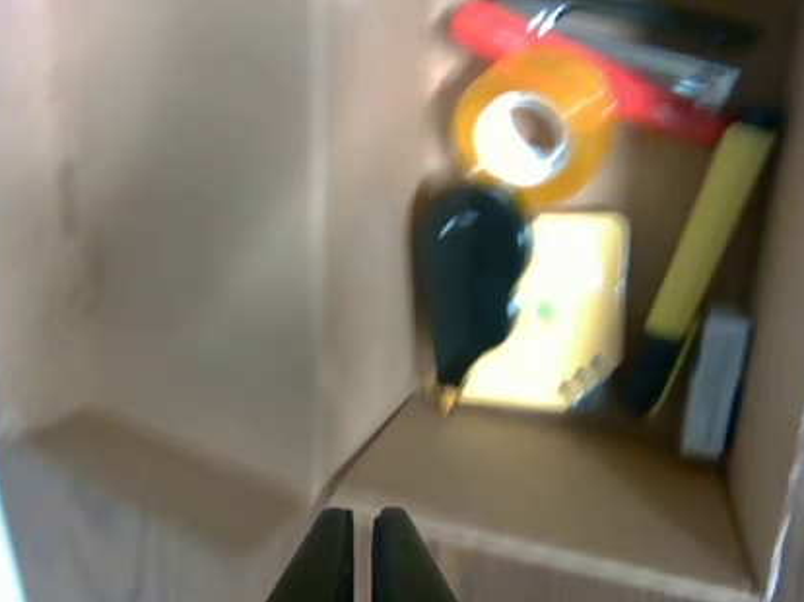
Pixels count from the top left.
Input: Tell me how wide the yellow tape roll is.
Output: 5.2 cm
Input: Find the distance between the yellow tape roll near (533, 119) and the yellow highlighter near (748, 140).
Output: 7.2 cm
